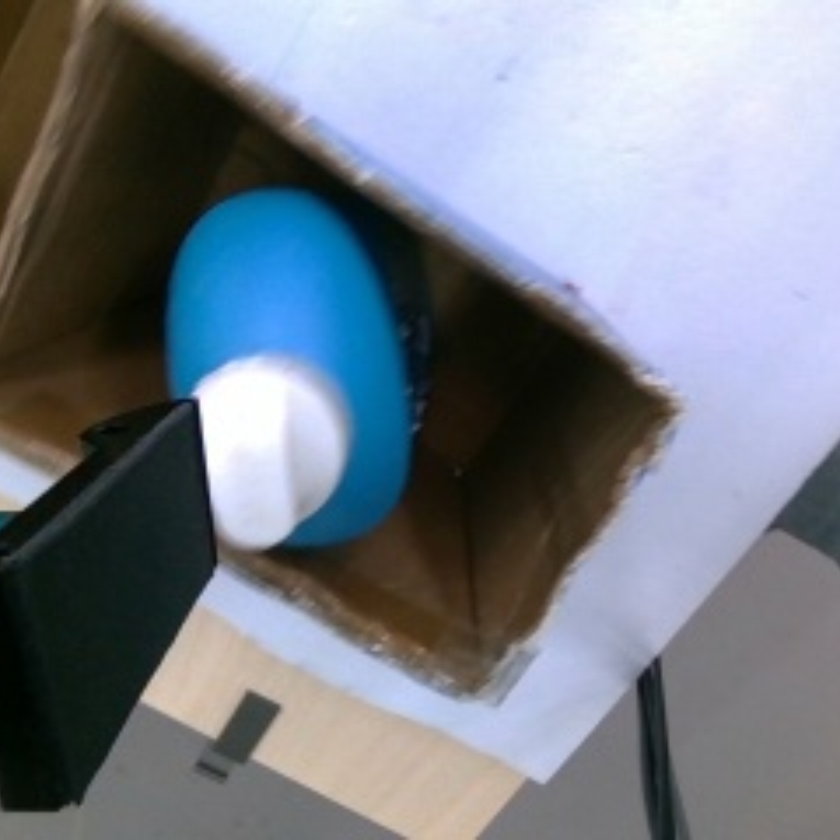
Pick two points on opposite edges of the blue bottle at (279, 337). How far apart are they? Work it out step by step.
True size ≈ 8.4 cm
Edges: (240, 198), (338, 541)
Size in pixels = sqrt((338 - 240)^2 + (541 - 198)^2) = 357 px
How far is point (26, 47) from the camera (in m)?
0.29
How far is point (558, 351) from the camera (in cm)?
32.1
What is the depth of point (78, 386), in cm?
20.8
